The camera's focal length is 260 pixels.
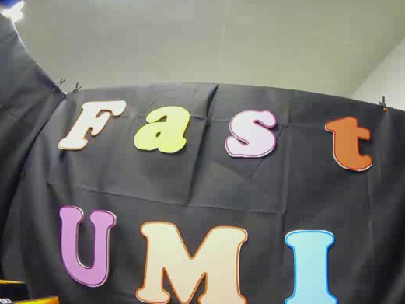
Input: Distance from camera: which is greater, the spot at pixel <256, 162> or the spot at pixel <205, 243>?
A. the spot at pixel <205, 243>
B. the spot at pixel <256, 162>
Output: B
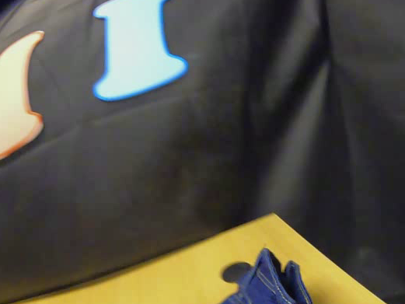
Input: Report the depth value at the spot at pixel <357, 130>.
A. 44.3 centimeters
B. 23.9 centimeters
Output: A
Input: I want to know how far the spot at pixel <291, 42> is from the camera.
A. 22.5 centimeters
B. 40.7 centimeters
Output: B
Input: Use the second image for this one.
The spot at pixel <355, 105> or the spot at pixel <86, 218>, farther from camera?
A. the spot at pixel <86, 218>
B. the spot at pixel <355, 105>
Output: B
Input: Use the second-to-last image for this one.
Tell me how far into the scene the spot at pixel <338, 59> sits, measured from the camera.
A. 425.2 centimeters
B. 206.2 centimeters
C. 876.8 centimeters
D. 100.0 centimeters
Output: B
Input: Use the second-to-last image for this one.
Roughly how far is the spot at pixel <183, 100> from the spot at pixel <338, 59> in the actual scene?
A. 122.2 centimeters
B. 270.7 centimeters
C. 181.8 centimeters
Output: C
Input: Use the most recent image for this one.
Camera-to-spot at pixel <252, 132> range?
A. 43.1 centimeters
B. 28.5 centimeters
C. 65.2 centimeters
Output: A
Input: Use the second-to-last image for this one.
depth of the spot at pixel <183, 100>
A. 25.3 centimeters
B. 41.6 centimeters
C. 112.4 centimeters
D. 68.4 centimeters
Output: C
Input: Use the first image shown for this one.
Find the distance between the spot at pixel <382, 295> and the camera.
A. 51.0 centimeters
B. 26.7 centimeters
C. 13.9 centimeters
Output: A
